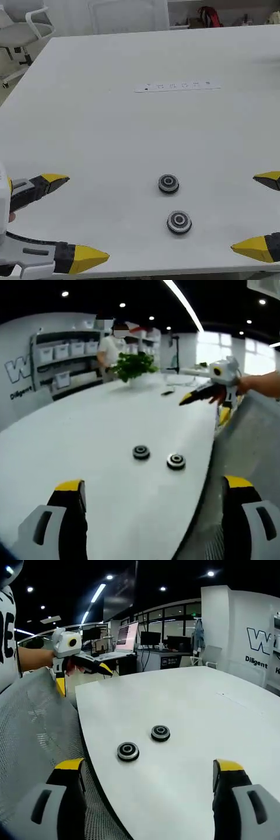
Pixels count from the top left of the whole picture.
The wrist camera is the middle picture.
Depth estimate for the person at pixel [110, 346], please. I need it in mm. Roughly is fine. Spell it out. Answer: one thousand five hundred seventy-one millimetres
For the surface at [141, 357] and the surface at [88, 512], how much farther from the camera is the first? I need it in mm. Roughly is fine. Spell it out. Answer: seven hundred millimetres
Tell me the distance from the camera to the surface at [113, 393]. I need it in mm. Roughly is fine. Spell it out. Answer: nine hundred forty-six millimetres
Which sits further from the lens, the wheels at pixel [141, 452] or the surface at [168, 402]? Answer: the surface at [168, 402]
